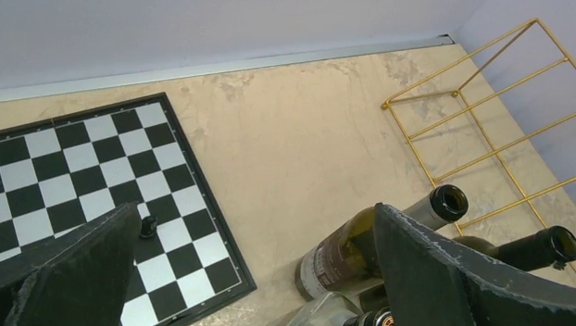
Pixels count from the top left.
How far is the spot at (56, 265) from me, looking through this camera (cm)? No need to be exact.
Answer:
about 9 cm
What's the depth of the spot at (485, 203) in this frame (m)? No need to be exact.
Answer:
about 0.72 m
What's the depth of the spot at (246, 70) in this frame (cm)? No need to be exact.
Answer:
about 69 cm
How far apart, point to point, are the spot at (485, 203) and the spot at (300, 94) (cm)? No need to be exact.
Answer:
about 38 cm
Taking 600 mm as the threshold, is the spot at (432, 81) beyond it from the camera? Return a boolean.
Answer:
true
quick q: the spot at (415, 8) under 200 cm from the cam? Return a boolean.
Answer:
true
